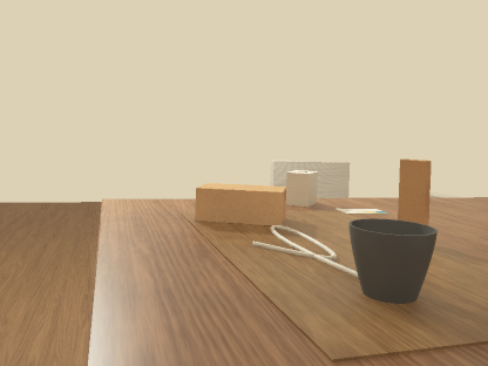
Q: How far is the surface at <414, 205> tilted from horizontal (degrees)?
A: 90°.
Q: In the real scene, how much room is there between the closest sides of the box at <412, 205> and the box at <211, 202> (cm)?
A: 16.8 cm.
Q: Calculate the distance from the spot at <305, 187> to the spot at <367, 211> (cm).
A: 12.7 cm.
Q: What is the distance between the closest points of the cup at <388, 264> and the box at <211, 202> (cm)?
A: 26.6 cm.
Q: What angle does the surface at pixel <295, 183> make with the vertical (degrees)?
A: 0°.
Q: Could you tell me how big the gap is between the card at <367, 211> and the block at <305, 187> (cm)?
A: 5.2 cm.
